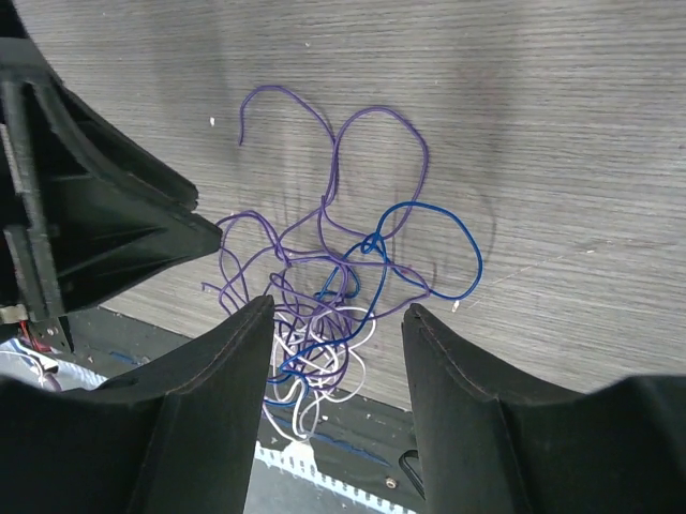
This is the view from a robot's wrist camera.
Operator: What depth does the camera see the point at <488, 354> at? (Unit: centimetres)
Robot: 9.5 centimetres
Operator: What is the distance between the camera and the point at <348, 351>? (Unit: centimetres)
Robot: 29.6 centimetres
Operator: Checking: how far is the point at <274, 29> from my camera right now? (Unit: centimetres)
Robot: 21.8 centimetres
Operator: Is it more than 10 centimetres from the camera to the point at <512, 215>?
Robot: yes
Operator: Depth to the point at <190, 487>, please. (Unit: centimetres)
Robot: 7.3 centimetres
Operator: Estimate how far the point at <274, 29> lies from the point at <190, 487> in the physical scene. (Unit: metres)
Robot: 0.216 metres
